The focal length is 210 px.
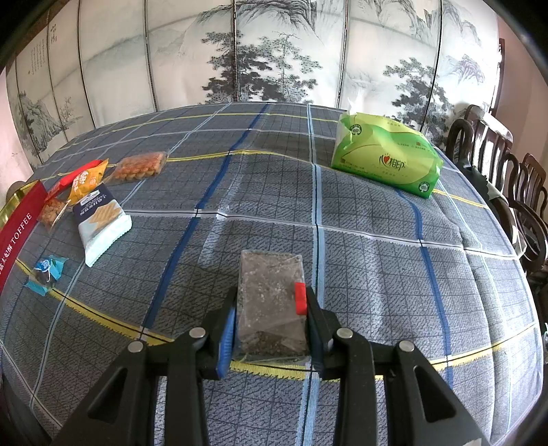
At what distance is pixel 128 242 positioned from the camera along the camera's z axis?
0.155 m

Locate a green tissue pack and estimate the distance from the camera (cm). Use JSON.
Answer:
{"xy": [387, 154], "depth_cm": 19.0}

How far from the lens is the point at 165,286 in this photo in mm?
129

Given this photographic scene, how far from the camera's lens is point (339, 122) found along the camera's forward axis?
22.1 centimetres

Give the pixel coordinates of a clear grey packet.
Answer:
(271,292)

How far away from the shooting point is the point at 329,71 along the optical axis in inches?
28.79

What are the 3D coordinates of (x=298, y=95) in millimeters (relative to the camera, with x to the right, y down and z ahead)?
(137, -673, 835)

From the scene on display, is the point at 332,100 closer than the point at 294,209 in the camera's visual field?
No

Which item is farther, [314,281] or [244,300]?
[314,281]

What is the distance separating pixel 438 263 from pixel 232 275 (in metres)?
0.175

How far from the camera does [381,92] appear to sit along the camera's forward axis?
752 millimetres

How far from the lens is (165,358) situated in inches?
2.59

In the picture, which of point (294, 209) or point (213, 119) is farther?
point (213, 119)

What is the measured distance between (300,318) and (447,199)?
0.901 ft

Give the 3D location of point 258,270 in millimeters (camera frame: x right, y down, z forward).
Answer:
(-6, 19, 116)

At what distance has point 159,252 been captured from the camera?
149 mm

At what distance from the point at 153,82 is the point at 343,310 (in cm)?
127.5

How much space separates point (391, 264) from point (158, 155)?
0.280 metres

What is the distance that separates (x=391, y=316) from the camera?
11.6 centimetres
